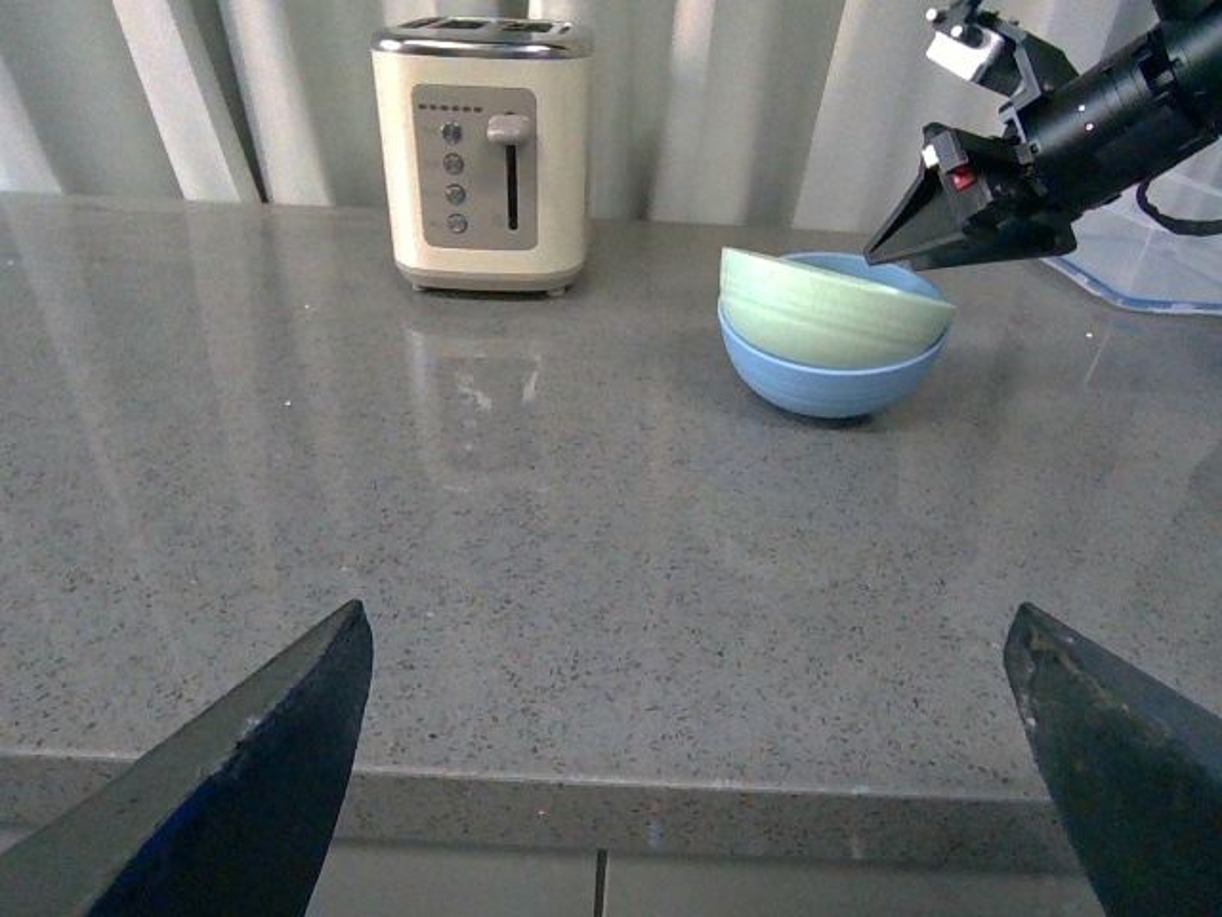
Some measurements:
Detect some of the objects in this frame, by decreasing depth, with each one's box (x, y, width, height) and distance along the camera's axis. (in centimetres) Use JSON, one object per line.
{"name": "clear plastic tray", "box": [1046, 174, 176, 141], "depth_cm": 66.0}
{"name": "cream toaster", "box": [372, 17, 220, 277], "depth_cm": 51.6}
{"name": "blue bowl", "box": [781, 252, 164, 50], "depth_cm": 46.9}
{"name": "blue bowl", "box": [718, 308, 231, 110], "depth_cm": 43.6}
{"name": "light green bowl", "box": [720, 248, 235, 121], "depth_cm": 40.5}

